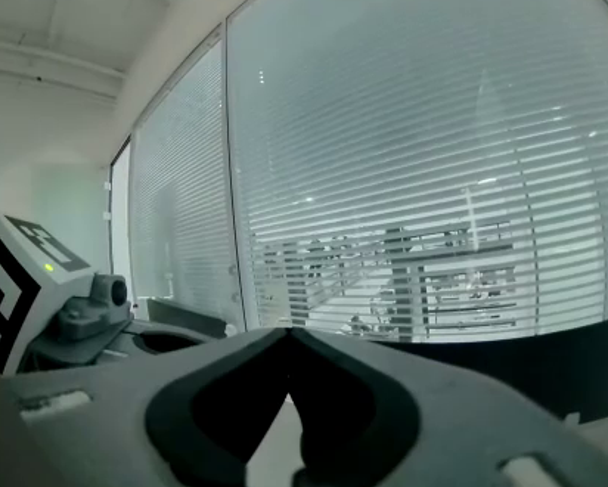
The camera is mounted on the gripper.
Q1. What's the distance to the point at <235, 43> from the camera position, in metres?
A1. It's roughly 0.615 metres from the lens.

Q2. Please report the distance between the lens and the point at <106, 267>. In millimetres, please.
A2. I'd estimate 1632 millimetres.

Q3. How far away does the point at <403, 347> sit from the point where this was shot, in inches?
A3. It's roughly 16.4 inches from the lens.

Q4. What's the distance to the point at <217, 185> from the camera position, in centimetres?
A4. Around 69.3 centimetres.

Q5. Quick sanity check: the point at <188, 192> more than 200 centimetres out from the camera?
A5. No.

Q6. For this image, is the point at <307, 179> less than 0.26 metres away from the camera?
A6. No.

